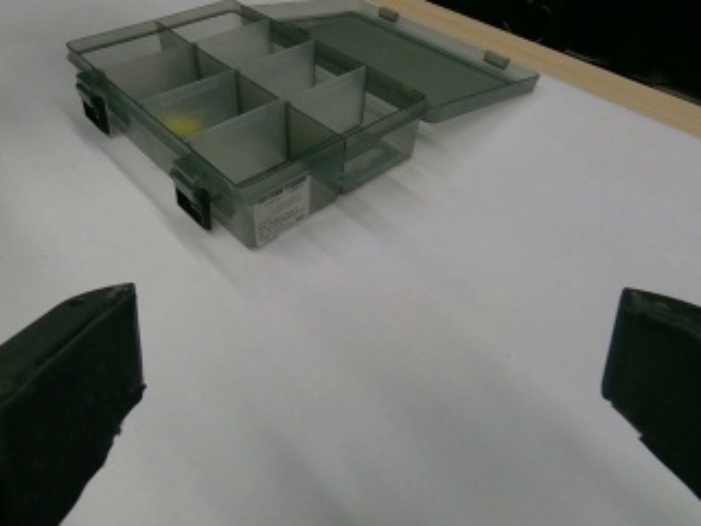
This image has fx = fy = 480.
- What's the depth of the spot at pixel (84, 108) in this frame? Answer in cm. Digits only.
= 30.0
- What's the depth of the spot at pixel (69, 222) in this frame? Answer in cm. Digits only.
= 24.8
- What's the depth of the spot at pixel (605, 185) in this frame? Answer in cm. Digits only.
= 29.3
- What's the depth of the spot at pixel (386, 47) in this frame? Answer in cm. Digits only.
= 40.0
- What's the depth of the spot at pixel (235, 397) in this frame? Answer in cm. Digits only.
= 18.7
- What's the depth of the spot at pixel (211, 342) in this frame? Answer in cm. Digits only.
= 20.3
